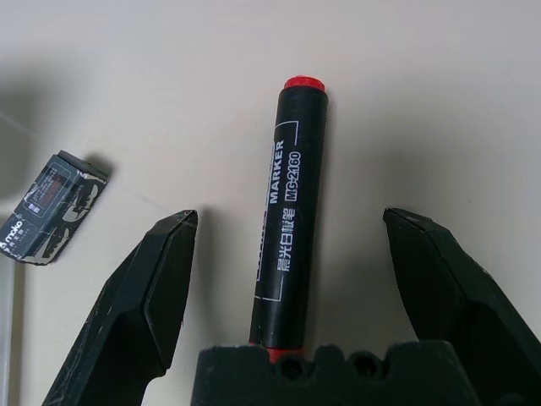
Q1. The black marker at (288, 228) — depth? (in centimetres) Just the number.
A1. 10.9

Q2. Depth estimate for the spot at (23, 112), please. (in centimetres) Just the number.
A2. 14.6

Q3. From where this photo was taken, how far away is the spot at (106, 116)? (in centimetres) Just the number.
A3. 14.0

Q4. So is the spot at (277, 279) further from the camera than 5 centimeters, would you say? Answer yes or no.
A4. Yes

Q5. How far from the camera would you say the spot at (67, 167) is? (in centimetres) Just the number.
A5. 12.2

